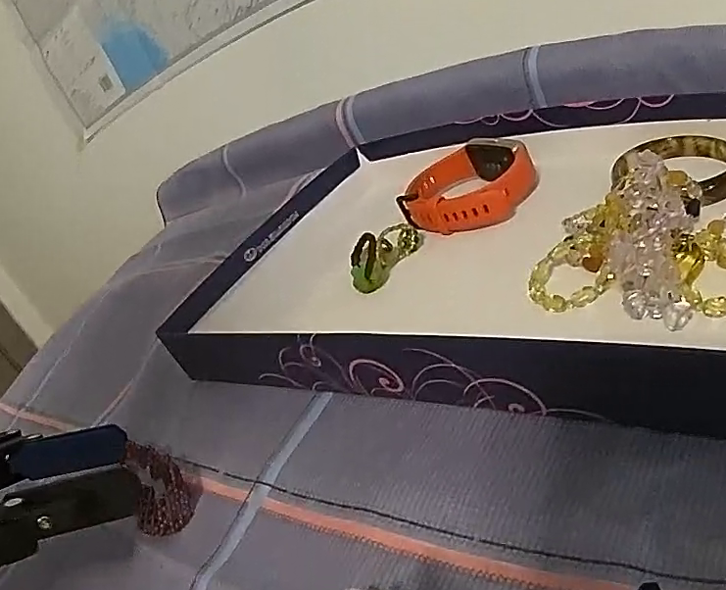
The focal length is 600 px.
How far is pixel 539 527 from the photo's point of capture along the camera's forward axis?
0.137 metres

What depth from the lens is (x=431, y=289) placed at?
0.253 m

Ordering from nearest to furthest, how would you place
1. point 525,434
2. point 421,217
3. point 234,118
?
1. point 525,434
2. point 421,217
3. point 234,118

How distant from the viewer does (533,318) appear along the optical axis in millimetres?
206

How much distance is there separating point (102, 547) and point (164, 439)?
59 mm

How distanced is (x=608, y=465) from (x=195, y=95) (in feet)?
1.929

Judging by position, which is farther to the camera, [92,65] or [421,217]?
[92,65]

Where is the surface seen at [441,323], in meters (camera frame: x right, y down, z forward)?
(0.030, 0.011, 0.229)

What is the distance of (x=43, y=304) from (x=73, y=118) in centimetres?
69.6

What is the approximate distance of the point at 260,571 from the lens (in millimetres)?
171

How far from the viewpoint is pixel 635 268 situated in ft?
0.577

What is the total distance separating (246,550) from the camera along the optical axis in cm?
18.2

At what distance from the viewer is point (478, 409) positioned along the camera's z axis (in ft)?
0.598

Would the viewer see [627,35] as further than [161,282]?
No

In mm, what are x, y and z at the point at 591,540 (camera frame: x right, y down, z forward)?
(54, 57, 126)

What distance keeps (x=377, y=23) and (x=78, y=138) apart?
0.528 m

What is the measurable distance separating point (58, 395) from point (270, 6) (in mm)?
354

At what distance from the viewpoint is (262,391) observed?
256mm

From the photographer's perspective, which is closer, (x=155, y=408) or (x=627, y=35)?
(x=155, y=408)

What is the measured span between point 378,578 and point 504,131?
0.252 m

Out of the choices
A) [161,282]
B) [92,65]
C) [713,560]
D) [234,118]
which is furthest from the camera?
[92,65]

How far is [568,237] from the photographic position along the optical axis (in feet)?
0.750

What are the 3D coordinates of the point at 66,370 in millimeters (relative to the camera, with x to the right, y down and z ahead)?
(-235, 44, 431)
